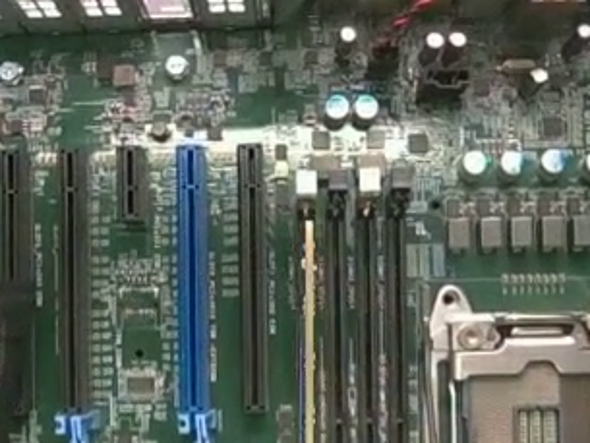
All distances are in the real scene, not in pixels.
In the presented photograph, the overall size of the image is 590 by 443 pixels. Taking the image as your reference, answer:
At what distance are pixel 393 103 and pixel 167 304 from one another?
0.106 m

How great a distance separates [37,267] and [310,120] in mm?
109

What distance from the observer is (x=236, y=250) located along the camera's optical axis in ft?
0.871

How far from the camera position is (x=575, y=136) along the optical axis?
0.275 m

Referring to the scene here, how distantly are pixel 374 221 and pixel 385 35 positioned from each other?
0.060 meters

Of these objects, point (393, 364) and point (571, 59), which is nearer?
point (393, 364)

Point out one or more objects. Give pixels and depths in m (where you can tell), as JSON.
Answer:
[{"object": "ram", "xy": [310, 436]}, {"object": "open processor socket", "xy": [536, 436], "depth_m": 0.256}, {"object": "motherboard", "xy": [147, 339], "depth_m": 0.262}]

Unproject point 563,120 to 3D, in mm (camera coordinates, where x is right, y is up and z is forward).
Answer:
(93, 34, 276)

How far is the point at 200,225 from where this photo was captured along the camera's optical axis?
0.261 meters

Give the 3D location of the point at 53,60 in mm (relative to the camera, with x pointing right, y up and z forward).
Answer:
(-86, 57, 276)

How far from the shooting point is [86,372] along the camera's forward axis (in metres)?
0.256

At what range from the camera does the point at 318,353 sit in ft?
0.851

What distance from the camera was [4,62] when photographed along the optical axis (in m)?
0.276

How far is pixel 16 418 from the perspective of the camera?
0.257 metres

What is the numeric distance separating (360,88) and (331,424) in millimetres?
118

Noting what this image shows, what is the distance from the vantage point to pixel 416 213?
0.884 ft
